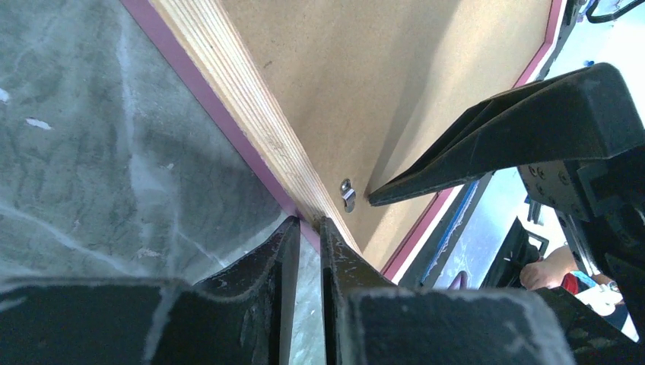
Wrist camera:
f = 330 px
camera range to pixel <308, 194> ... 13.3 cm
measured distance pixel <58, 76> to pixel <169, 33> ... 2.8 cm
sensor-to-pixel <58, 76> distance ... 7.9 cm
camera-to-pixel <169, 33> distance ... 8.4 cm
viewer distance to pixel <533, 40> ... 31.3 cm
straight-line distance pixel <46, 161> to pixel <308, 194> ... 8.3 cm
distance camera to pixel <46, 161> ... 8.3 cm
